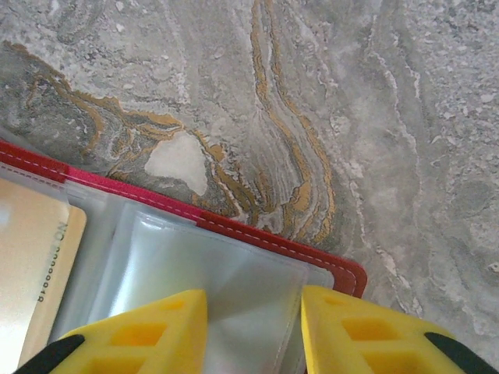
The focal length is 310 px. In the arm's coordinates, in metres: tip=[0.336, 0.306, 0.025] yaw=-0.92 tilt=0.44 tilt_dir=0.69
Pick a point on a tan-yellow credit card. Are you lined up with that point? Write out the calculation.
Tan-yellow credit card: pixel (42, 227)
Spot straight below the gripper: (253, 302)
Offset right in the image ≈ -0.063 m
Offset up in the image ≈ 0.025 m
Image right, in the arm's axes = (cos(yaw), sin(yaw)) = (cos(-0.92), sin(-0.92)) = (0.606, -0.796)
Image up, in the arm's axes = (-sin(yaw), cos(yaw)) = (0.796, 0.606)
Move = offset right · image right + offset up · image up = -0.063 · (0.606, -0.796) + 0.025 · (0.796, 0.606) = (-0.018, 0.065) m
New position = tip + move = (0.336, 0.306) + (-0.018, 0.065) = (0.318, 0.371) m
Length of the move = √((-0.018)² + 0.065²) = 0.067 m
Lined up (within 0.02 m)? 0.067 ≥ 0.02, so no
